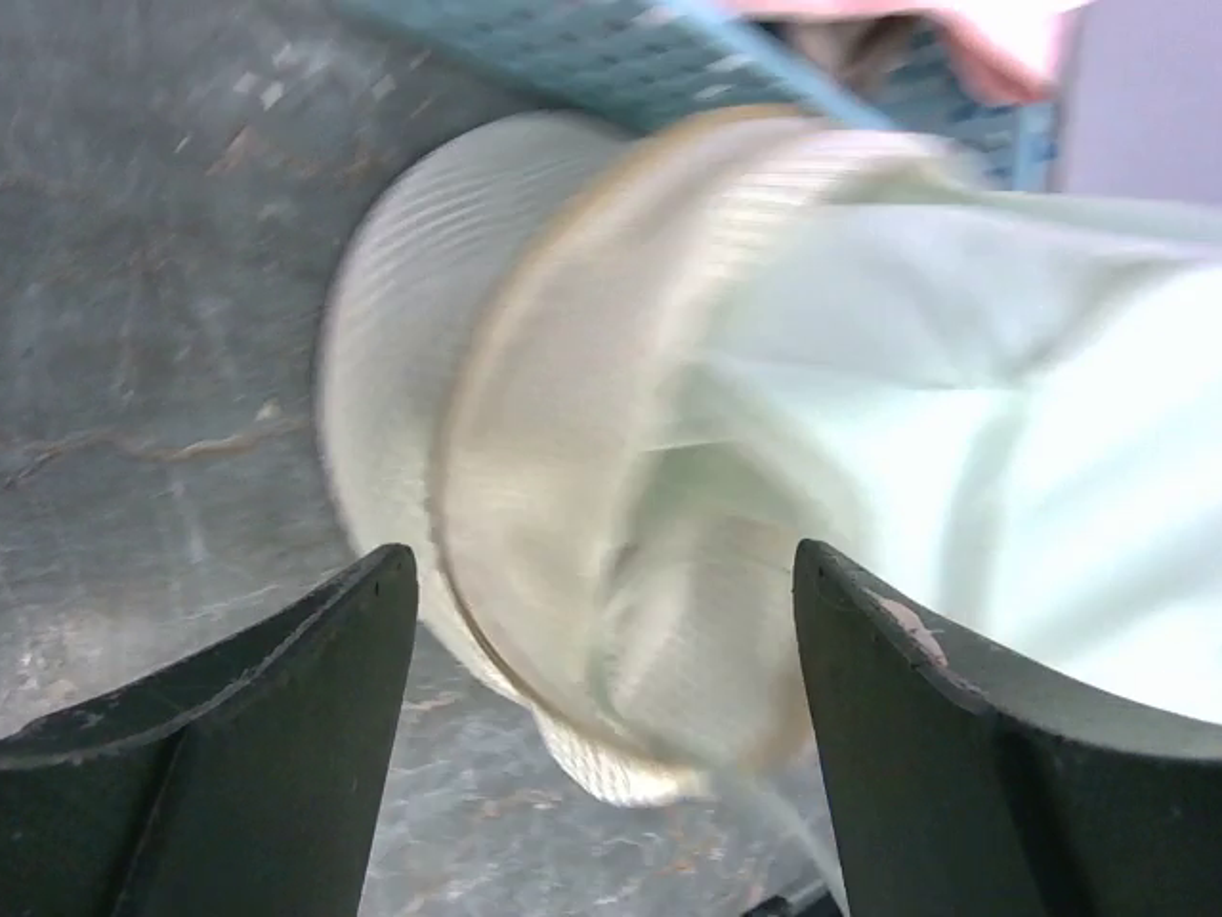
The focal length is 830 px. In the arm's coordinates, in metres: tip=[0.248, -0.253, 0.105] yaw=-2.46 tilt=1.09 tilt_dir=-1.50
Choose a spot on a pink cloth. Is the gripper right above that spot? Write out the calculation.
Pink cloth: pixel (995, 37)
Spot straight below the gripper: (509, 548)
Error right in the image ≈ 0.202 m
Error up in the image ≈ 0.155 m
Image right, in the arm's axes = (cos(yaw), sin(yaw)) = (cos(-2.46), sin(-2.46)) = (-0.777, -0.630)
Image up, in the arm's axes = (-sin(yaw), cos(yaw)) = (0.630, -0.777)
Move = error right * image right + error up * image up = 0.202 * (-0.777, -0.630) + 0.155 * (0.630, -0.777) = (-0.059, -0.248) m
New position = tip + move = (0.248, -0.253) + (-0.059, -0.248) = (0.189, -0.501) m
Distance to move = sqrt((-0.059)^2 + (-0.248)^2) = 0.255 m
Lined up (within 0.02 m)? 0.255 >= 0.02, so no
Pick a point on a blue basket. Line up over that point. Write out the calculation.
Blue basket: pixel (648, 62)
Spot straight below the gripper: (509, 548)
Error right in the image ≈ 0.059 m
Error up in the image ≈ 0.116 m
Image right, in the arm's axes = (cos(yaw), sin(yaw)) = (cos(-2.46), sin(-2.46)) = (-0.777, -0.630)
Image up, in the arm's axes = (-sin(yaw), cos(yaw)) = (0.630, -0.777)
Move = error right * image right + error up * image up = 0.059 * (-0.777, -0.630) + 0.116 * (0.630, -0.777) = (0.027, -0.127) m
New position = tip + move = (0.248, -0.253) + (0.027, -0.127) = (0.275, -0.380) m
Distance to move = sqrt(0.027^2 + (-0.127)^2) = 0.130 m
Lined up already (within 0.02 m)? 0.130 >= 0.02, so no
